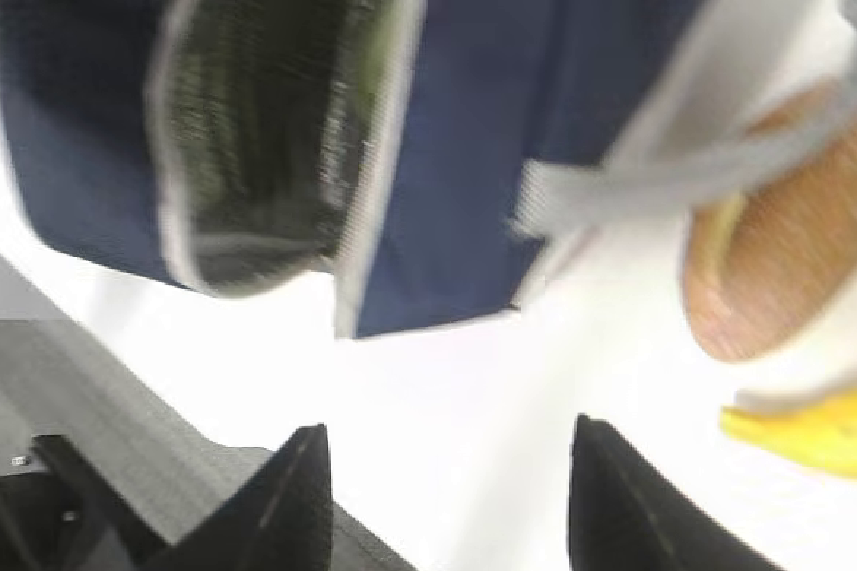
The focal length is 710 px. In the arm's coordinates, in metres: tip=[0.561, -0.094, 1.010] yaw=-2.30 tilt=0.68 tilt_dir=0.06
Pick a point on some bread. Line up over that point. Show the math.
Bread: at (774, 251)
Spot straight below the gripper: (694, 393)
Gap right in the picture ≈ 0.039 m
Gap up in the picture ≈ 0.054 m
Picture right, in the arm's axes = (cos(yaw), sin(yaw)) = (cos(-2.30), sin(-2.30)) = (-0.666, -0.746)
Picture up, in the arm's axes = (-sin(yaw), cos(yaw)) = (0.746, -0.666)
Move = gap right × picture right + gap up × picture up = 0.039 × (-0.666, -0.746) + 0.054 × (0.746, -0.666) = (0.014, -0.065) m
Target = tip + move = (0.561, -0.094) + (0.014, -0.065) = (0.575, -0.159) m
Distance to move = √(0.014² + (-0.065)²) = 0.066 m
Lined up before the move (within 0.02 m)? 0.066 ≥ 0.02, so no
